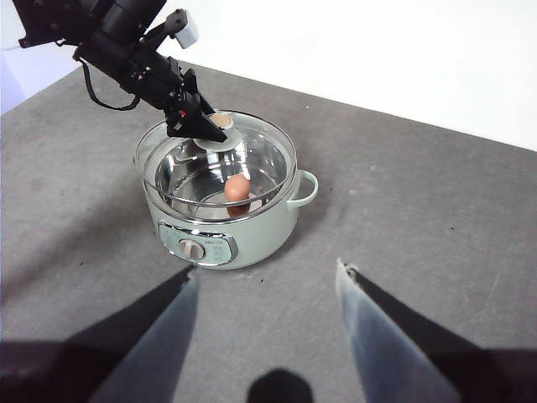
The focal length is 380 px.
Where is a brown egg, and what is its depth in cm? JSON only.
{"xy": [237, 187], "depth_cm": 62.1}
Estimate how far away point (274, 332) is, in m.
0.54
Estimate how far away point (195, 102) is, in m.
0.52
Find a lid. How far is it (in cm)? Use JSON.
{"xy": [219, 160], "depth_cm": 65.3}
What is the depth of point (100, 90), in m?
0.95
